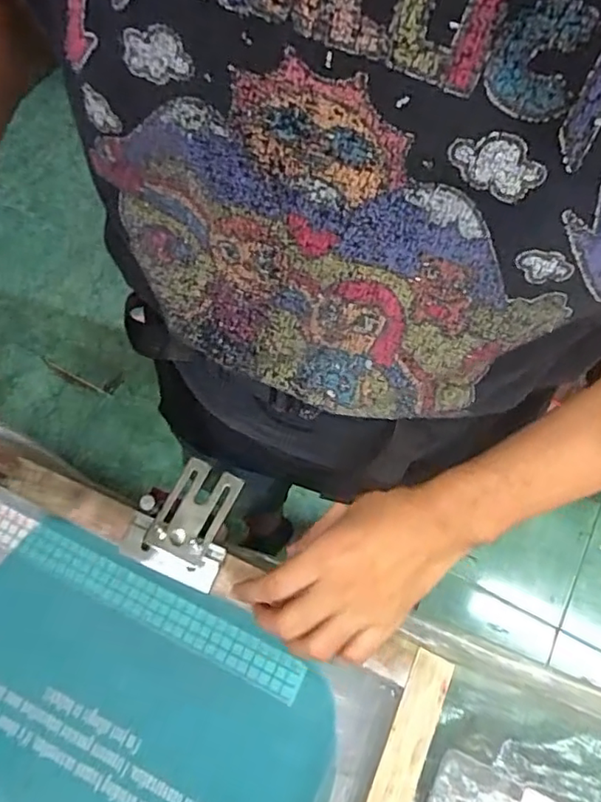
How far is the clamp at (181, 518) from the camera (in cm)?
47.0
